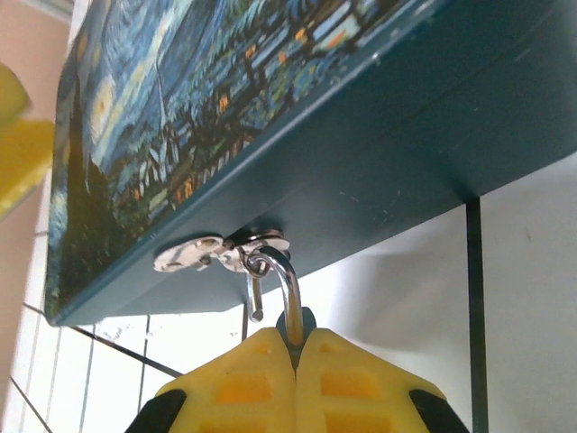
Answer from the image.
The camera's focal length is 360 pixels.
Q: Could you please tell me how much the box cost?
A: I'm afraid the photo can't show what the box cost, so I can't tell.
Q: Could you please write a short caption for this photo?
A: A gripper with yellow fingers reaches a curved metal piece at the clasp of a dark painted box.
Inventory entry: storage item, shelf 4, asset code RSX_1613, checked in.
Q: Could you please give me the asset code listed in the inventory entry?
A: RSX_1613
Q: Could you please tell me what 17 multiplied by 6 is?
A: 17 multiplied by 6 is 102.
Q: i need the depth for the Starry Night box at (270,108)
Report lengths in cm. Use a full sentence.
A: Along the camera's viewing axis, the Starry Night box at (270,108) is 6 centimetres out.
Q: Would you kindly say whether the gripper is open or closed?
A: The gripper looks closed, with its two yellow fingers together.
